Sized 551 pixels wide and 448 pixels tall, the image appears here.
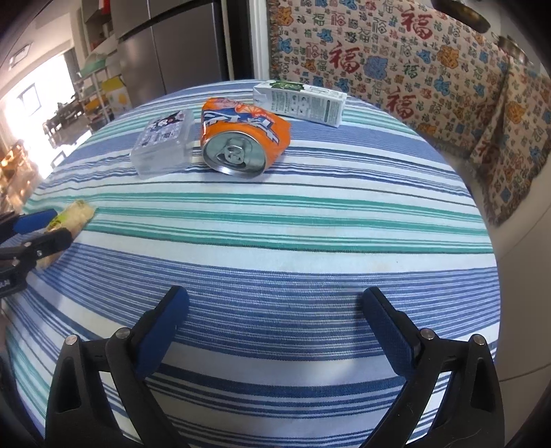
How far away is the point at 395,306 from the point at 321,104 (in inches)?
8.71

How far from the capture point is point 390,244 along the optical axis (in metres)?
0.132

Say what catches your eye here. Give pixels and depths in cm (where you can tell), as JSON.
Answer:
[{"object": "clear plastic box", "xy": [164, 145]}, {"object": "milk carton", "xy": [303, 102], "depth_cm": 22.1}, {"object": "crushed orange can", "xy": [241, 138], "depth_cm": 14.6}]

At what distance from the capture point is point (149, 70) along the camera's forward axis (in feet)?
2.603

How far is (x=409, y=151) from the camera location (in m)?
0.206

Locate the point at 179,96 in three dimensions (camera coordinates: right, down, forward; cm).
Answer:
(-18.6, -26.4, 33.7)

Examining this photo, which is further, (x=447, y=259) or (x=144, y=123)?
(x=144, y=123)

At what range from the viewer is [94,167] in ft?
0.677

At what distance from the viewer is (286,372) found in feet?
0.296

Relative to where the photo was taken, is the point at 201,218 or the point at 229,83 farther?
the point at 229,83

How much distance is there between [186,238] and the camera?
13.7 centimetres

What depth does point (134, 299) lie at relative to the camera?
111mm

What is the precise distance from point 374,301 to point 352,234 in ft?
0.182

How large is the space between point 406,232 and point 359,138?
0.128m

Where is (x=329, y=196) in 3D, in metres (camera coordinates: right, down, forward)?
(0.044, -0.024, 0.158)

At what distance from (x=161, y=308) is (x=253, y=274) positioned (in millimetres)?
57

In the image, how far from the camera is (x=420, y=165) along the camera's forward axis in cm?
18.9

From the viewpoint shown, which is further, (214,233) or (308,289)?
(214,233)
